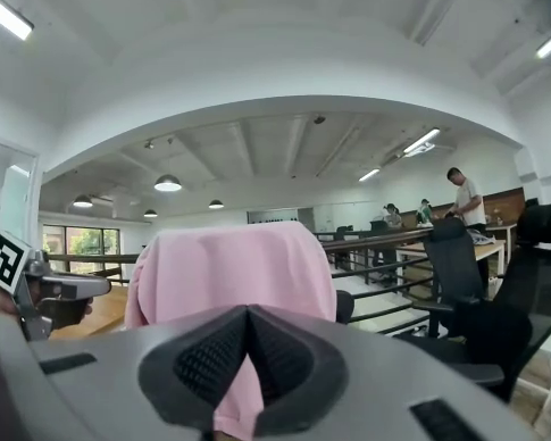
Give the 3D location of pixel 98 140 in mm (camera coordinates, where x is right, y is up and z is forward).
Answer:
(-1836, 875, 1130)

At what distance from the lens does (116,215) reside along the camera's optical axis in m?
3.90

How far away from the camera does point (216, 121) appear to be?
4.510 feet

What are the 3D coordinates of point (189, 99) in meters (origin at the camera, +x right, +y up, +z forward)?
(-0.726, 1.083, 1.197)

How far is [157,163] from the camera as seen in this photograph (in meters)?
4.41

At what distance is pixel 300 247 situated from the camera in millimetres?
245

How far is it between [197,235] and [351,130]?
186.40 inches

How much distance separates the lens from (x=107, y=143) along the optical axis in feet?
3.88

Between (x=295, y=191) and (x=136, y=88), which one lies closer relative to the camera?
(x=136, y=88)

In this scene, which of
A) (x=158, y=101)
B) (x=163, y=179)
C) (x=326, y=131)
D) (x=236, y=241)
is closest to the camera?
(x=236, y=241)

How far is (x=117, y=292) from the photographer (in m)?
0.78

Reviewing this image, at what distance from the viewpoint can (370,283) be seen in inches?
111.68

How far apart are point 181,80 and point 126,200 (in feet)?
16.52

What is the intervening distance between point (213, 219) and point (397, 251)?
218.39 inches

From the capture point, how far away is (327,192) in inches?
244.87

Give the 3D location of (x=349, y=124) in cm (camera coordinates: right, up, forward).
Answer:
(186.0, 232.0, 379.8)

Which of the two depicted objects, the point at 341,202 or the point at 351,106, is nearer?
the point at 351,106

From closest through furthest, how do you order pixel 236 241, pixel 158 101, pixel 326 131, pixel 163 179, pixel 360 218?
1. pixel 236 241
2. pixel 158 101
3. pixel 163 179
4. pixel 326 131
5. pixel 360 218

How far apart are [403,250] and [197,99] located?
295.1 cm

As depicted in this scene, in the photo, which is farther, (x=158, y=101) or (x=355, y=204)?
(x=355, y=204)

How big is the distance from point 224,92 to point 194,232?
4.932 feet

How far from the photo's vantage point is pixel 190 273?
228 millimetres

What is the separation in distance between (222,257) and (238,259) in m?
0.02
